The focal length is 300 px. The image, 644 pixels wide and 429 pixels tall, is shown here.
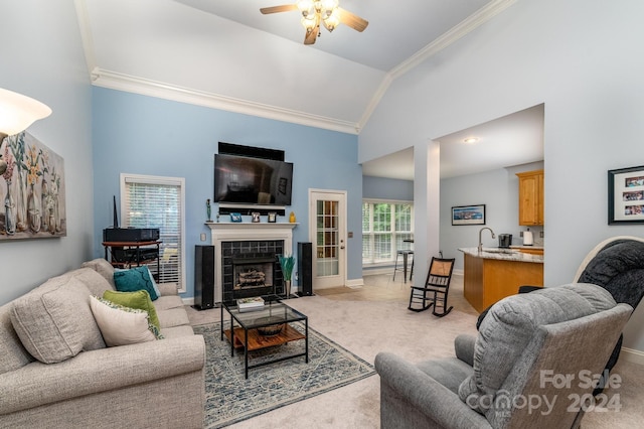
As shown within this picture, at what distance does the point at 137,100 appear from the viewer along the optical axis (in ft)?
14.5

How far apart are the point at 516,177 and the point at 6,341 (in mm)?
7925

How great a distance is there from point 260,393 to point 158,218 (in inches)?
133

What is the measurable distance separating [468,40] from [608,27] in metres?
1.56

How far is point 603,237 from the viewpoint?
283 centimetres

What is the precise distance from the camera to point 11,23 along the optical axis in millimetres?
1871

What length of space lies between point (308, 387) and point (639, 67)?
398 centimetres

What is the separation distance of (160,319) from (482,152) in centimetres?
564

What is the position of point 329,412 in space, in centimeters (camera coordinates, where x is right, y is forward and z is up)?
(5, 204, -136)

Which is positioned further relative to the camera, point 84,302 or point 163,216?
point 163,216

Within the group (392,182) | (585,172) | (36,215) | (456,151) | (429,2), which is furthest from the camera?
(392,182)

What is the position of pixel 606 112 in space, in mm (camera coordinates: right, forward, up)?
(2708, 2814, 973)

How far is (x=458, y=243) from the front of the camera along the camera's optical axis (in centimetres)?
782

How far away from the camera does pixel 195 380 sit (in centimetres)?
170

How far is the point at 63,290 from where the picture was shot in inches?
65.2

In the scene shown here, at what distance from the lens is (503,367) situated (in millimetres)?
1044

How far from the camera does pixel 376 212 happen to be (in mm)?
8062

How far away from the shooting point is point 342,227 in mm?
6238

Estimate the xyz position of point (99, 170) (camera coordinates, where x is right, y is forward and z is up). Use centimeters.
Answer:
(-315, 418, 62)

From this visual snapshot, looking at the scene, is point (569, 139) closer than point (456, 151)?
Yes

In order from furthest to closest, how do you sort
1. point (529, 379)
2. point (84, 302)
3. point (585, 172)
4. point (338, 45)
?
point (338, 45), point (585, 172), point (84, 302), point (529, 379)

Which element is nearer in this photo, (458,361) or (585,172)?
(458,361)

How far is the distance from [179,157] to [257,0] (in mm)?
2516
